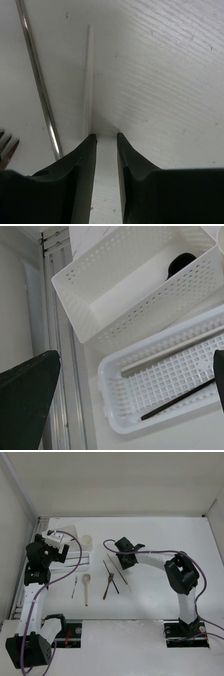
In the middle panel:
> Looking at this photo, what's the depth of the box at (136, 303)? Tell me briefly.
Roughly 30.5 cm from the viewpoint.
> how far sideways is the metal rail at (67, 406) from the tool tip
Reply in plain English.
Roughly 12.0 cm to the left for the metal rail at (67, 406).
> How far to the left or right of where the gripper is pointing is the pale chopstick at (196, 340)? Tell me briefly.
Close to 7.8 cm to the right.
> Which way should the end effector shift to line up with the dark chopstick at (195, 390), left or right? Tell me briefly.
Right, no doubt.
> What forward distance along the approach axis separates the fingertips from the pale chopstick at (196, 340)? Tell me briefly.
13.2 cm or so.
> Estimate depth: the metal rail at (67, 406). Tell me briefly.
Estimated at 42.6 cm.
> fingertips to the dark chopstick at (195, 390), forward component along the approach axis only? Tell me briefly.
Around 6.8 cm forward.
